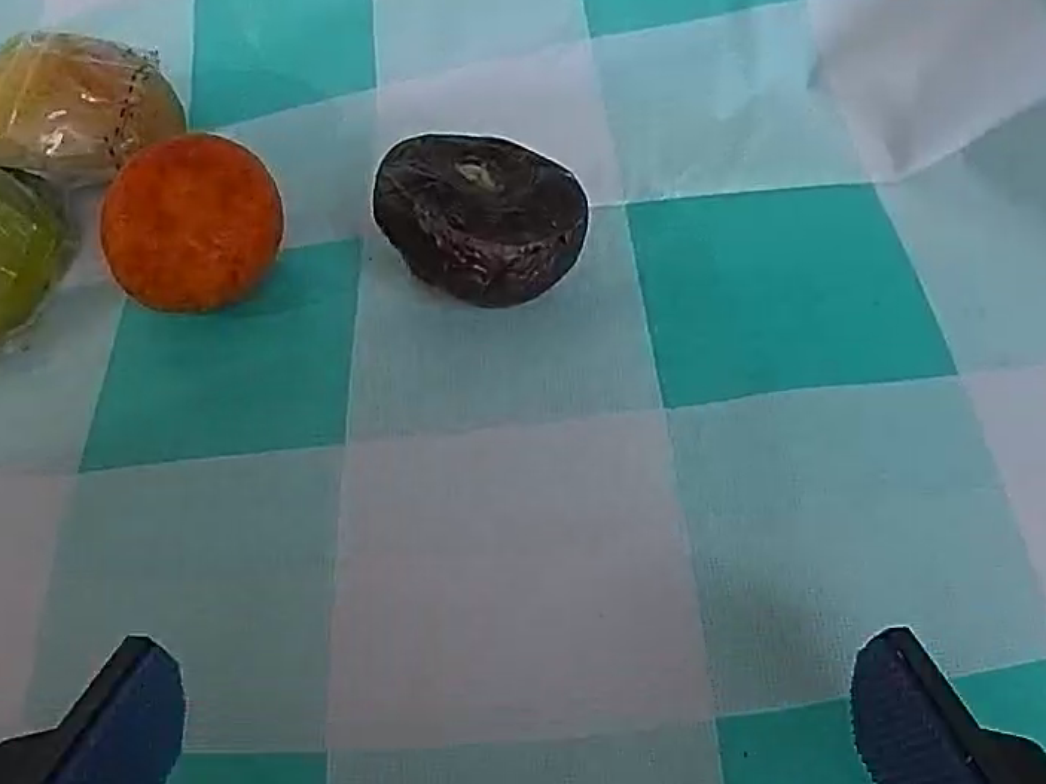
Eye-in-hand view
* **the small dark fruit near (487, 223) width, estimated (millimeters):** 42
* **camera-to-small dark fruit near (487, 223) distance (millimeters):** 165
